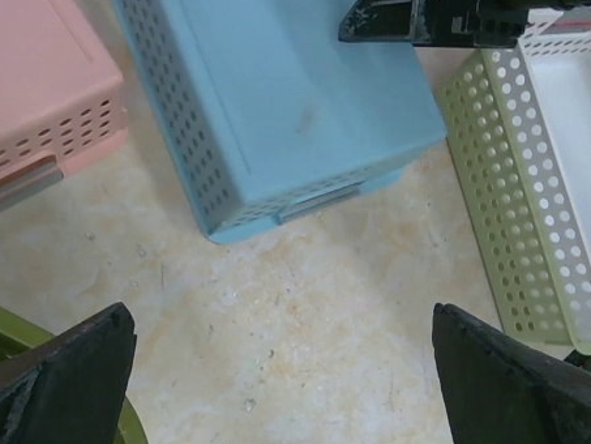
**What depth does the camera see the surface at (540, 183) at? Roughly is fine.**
43 cm

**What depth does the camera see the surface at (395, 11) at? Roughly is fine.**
34 cm

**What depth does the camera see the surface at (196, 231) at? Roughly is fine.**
40 cm

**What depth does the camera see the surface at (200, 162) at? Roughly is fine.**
37 cm

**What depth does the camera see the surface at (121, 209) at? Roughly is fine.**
39 cm

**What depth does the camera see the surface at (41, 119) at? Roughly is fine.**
30 cm

